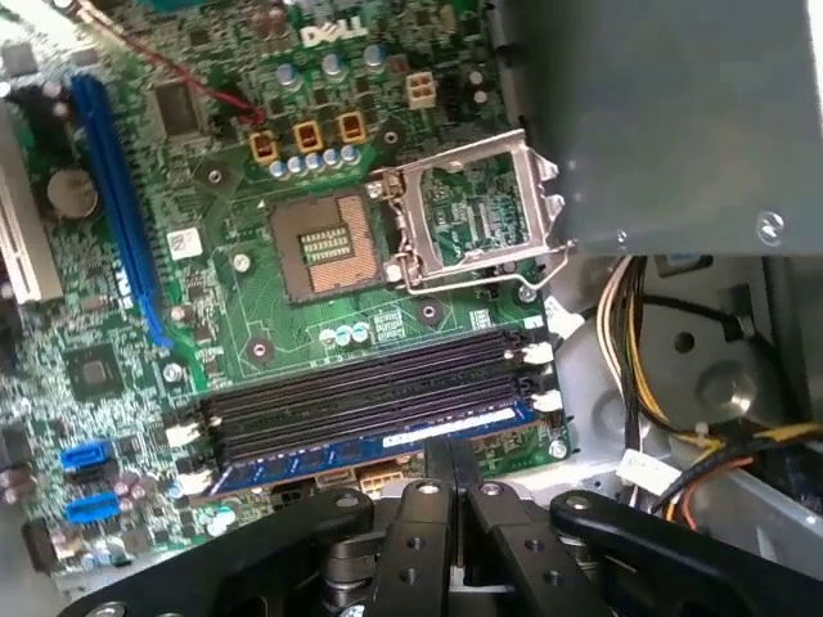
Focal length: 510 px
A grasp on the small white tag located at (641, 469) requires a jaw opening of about 1.3 centimetres.
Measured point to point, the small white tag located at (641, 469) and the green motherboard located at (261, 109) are 21.5 centimetres apart.
